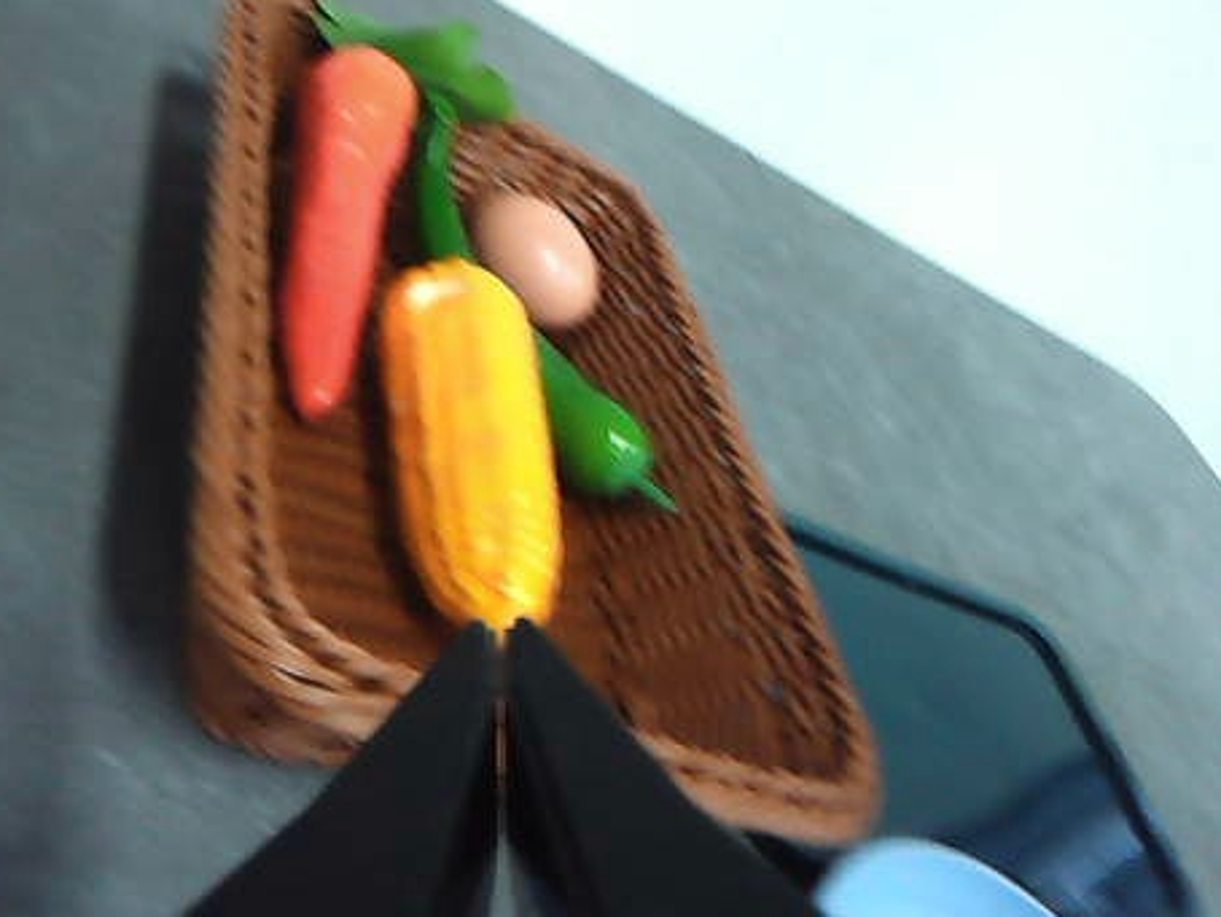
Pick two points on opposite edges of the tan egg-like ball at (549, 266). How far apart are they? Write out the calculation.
Actual span ≈ 6.2 cm
Endpoints: (484, 194), (590, 312)
Span in pixels = √((590 − 484)² + (312 − 194)²) = 159 px
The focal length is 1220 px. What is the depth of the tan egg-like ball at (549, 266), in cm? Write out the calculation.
Distance = focal length × actual span / span in pixels = 1220 × 6.2 / 159 = 47.6 cm
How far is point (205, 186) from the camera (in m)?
0.44
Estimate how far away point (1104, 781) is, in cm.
54.5
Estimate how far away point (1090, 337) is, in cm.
110.7
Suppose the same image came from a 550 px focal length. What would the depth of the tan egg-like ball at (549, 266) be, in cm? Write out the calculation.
Distance = focal length × actual span / span in pixels = 550 × 6.2 / 159 = 21.4 cm
